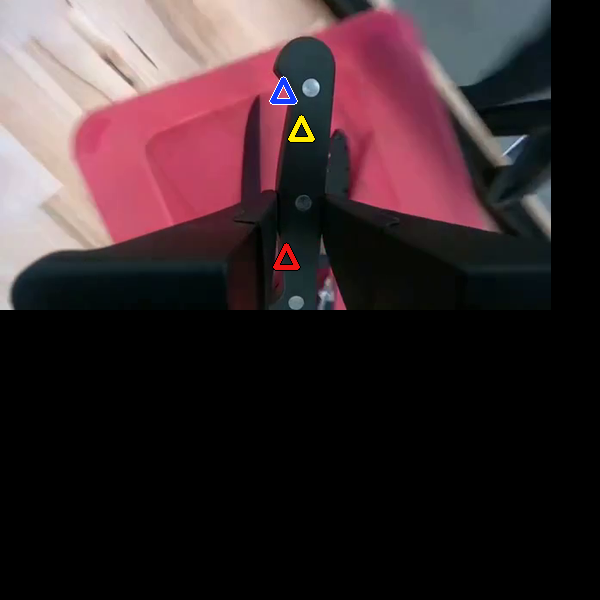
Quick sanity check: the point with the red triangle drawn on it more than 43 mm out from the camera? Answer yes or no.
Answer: yes
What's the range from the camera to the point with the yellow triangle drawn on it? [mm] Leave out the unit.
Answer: 95
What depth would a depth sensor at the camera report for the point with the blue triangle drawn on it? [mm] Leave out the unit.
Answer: 208
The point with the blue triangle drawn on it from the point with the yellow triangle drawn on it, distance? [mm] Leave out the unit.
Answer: 119
